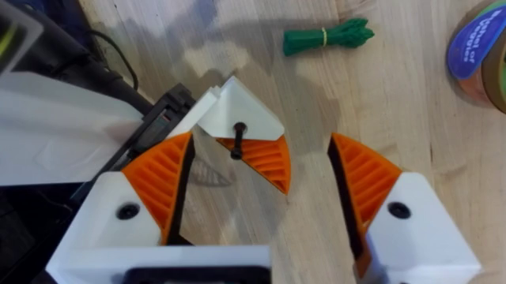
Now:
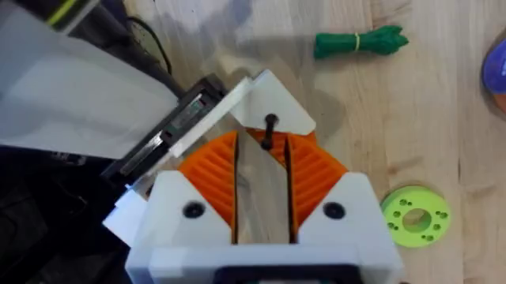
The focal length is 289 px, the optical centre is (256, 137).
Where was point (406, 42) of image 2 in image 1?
[372, 34]
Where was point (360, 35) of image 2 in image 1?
[327, 30]
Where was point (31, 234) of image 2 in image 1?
[17, 247]
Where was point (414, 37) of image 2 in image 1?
[380, 28]
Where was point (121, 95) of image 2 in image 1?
[78, 119]
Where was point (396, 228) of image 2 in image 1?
hidden
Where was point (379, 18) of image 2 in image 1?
[344, 12]
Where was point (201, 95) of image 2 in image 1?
[165, 110]
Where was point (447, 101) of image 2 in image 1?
[416, 88]
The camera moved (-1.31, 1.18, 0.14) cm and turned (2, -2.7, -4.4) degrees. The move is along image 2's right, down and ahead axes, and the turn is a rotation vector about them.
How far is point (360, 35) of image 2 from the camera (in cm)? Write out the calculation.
In image 1: (327, 30)
Lens distortion: small
With the camera's turn undone = (327, 30) rotated by (-2, 2.7, 4.4) degrees = (348, 46)
Parallax in x = 348 - 360 = -12 px
Pixels from centre = 348 - 256 = 92 px
Depth = (focal length · move right - pixels from centre · move ahead) / parallax = (289 · (-1.31) - 92 · 0.14) / (-12) = (-378.59 - 12.88) / (-12) = -391.47 / (-12) = 32.6 cm
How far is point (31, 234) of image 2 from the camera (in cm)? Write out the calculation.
In image 1: (17, 247)
Lens distortion: small
With the camera's turn undone = (17, 247) rotated by (-2, 2.7, 4.4) degrees = (29, 237)
Parallax in y = 237 - 234 = 3 px, too small to triangulate
Depth ≈ 157.8 cm
